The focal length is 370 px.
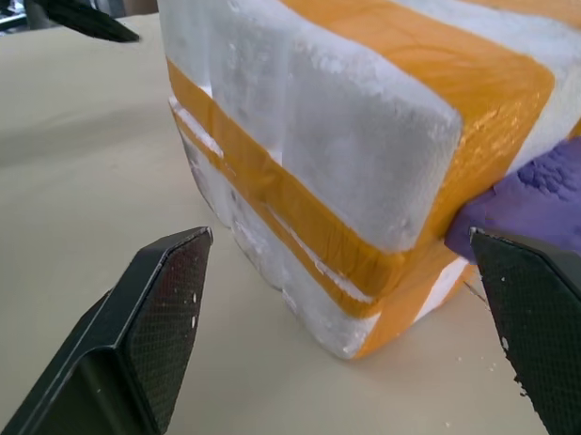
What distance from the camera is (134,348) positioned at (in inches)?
2.37

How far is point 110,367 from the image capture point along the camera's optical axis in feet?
0.190

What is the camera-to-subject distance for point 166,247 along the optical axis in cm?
8.0

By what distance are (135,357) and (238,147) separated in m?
0.183

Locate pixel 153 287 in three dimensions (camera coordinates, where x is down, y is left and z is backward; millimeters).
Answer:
(13, 25, -68)

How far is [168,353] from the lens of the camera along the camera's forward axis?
72 millimetres

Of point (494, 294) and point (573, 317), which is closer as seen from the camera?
point (573, 317)

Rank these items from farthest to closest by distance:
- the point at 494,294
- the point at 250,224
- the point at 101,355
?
the point at 250,224 → the point at 494,294 → the point at 101,355

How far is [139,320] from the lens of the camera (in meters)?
0.062

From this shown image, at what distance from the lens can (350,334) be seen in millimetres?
220

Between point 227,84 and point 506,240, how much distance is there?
17.1 cm

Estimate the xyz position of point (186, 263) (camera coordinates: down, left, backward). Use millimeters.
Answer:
(11, 24, -85)

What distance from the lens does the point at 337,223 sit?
0.168m

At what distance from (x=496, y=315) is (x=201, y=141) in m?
0.243

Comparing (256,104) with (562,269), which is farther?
(256,104)

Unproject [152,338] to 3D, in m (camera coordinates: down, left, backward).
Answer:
(0.022, 0.025, -0.066)

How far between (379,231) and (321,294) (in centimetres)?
8.7

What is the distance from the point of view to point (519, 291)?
0.080 metres

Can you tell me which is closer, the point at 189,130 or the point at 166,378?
the point at 166,378

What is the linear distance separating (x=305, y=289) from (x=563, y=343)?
17.8 cm

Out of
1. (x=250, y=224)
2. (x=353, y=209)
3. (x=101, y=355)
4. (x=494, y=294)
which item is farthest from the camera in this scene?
(x=250, y=224)

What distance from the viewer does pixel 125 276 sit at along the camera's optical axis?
0.071 m

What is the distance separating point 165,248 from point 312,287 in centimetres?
15.5
